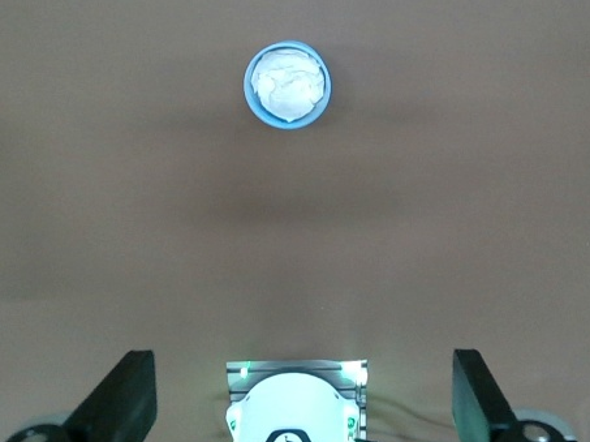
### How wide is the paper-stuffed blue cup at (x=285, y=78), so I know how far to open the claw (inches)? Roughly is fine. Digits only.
3

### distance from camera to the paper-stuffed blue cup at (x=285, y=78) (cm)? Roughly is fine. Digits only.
49

